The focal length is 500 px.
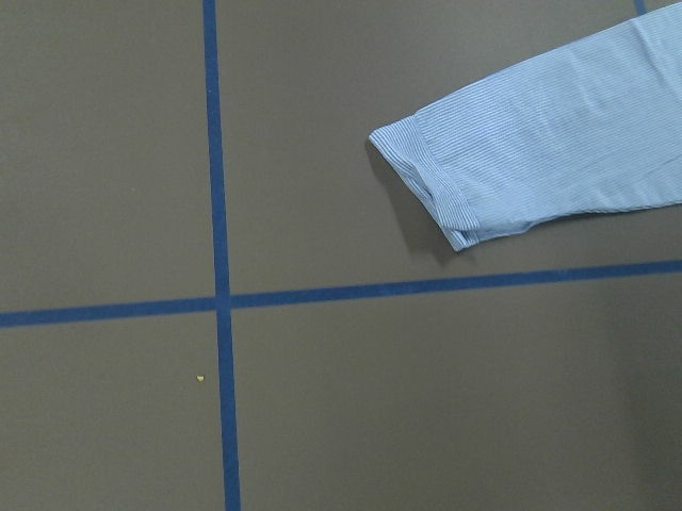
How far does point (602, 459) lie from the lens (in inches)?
14.56

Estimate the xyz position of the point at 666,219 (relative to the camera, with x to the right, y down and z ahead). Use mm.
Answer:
(277, -33, 421)

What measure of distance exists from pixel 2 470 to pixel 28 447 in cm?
1.9

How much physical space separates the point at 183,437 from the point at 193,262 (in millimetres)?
119

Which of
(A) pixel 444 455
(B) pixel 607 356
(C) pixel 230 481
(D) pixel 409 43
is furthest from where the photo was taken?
(D) pixel 409 43

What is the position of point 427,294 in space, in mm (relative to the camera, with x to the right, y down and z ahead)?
(66, 27, 377)

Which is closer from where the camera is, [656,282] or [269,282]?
[269,282]

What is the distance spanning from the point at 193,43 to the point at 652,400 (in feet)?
1.499

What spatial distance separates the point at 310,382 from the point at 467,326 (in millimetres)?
125

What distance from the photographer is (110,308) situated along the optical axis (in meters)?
0.342

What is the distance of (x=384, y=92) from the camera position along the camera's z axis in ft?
1.334

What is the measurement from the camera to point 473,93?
418 millimetres

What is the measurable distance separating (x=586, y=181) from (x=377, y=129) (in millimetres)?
181

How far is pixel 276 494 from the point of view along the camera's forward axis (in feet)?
1.092

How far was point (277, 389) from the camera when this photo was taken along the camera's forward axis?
0.347 m

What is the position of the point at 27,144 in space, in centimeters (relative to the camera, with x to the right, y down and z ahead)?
(-22.7, -8.3, 35.6)

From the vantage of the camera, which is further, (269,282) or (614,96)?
(614,96)

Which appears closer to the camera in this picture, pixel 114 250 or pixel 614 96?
pixel 114 250

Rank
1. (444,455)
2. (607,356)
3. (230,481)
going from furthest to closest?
(607,356) → (444,455) → (230,481)

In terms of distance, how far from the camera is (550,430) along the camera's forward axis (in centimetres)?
36.9

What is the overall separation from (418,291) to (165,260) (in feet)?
0.612

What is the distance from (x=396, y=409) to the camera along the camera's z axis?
1.168 ft

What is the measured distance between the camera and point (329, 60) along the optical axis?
405mm
